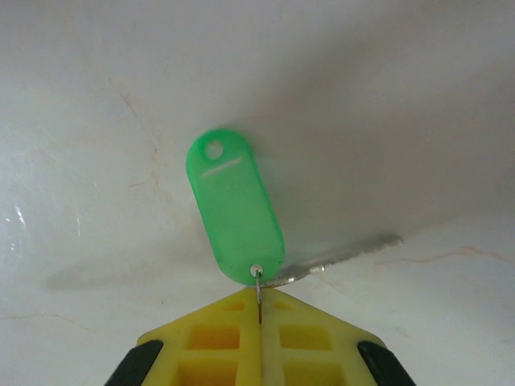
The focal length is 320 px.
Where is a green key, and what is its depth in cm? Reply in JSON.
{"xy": [233, 209], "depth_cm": 9.7}
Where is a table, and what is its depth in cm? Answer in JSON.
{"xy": [402, 121], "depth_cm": 9.1}
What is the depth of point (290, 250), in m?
0.11
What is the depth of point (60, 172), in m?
0.11
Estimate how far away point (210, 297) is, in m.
0.13
